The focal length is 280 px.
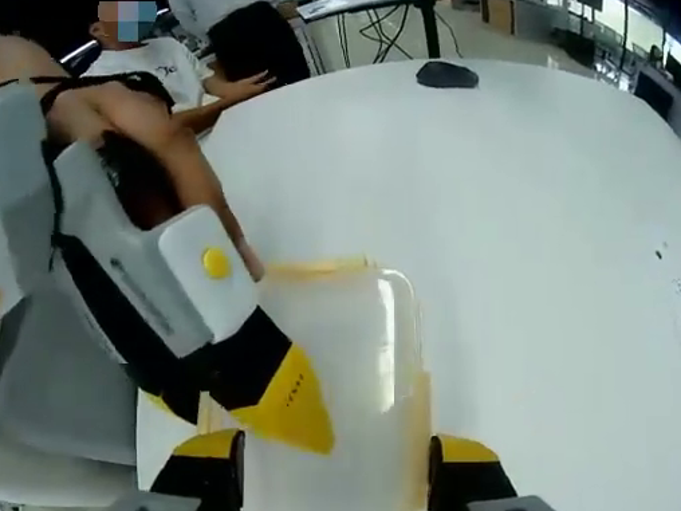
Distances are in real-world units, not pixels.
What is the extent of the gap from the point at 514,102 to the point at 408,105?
0.559 feet

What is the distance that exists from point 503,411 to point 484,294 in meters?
0.09

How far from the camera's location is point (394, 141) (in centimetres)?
31.3

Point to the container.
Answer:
[350, 399]

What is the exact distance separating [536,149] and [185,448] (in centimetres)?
40.3

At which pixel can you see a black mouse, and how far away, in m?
[448,75], 0.364 m

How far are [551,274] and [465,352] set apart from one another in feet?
0.34

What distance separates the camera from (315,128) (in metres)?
0.37

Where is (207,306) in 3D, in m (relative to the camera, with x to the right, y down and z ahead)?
(-0.030, 0.011, 0.058)

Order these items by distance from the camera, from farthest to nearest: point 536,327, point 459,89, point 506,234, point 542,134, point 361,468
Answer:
point 459,89 > point 542,134 > point 506,234 > point 536,327 > point 361,468

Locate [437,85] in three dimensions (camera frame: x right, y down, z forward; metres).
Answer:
(0.153, -0.276, 0.373)

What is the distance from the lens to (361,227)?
253 millimetres

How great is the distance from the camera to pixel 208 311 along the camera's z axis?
0.193 feet

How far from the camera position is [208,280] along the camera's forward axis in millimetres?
59

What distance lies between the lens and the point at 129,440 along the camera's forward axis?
7.33 inches

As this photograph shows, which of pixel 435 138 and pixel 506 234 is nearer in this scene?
pixel 506 234

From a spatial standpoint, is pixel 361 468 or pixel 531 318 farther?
pixel 531 318

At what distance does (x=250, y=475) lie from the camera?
15.7 centimetres

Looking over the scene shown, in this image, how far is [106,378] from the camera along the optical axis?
217 mm
